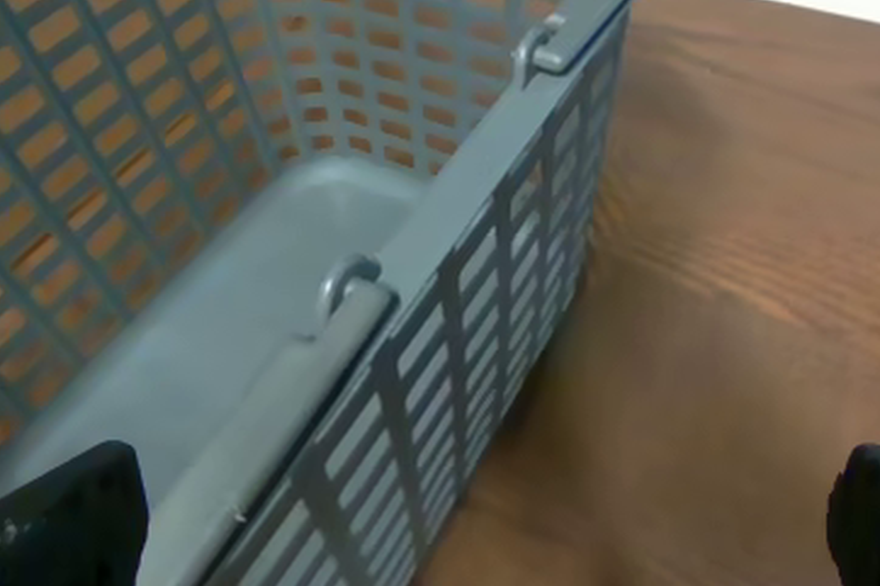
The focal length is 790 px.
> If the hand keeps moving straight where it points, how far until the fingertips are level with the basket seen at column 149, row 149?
The basket seen at column 149, row 149: 346 millimetres.
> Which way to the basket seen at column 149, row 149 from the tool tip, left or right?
Going by the photo, left.
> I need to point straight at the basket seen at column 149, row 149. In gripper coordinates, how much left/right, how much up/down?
It's 190 millimetres left and 96 millimetres down.
